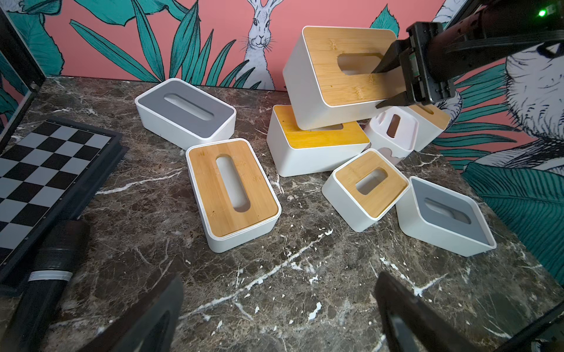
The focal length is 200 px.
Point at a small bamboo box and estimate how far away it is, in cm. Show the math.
Pixel: (239, 208)
Opposite edges: (197, 202), (269, 182)
Size in pixels = sqrt((269 - 197)^2 + (202 - 182)^2) = 75 px
True size ≈ 12.4 cm
Depth = focal length * true size / size in pixels = 200 * 12.4 / 75 = 33.1 cm
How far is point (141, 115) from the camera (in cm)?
41.1
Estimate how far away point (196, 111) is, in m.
0.429
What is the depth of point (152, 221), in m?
0.333
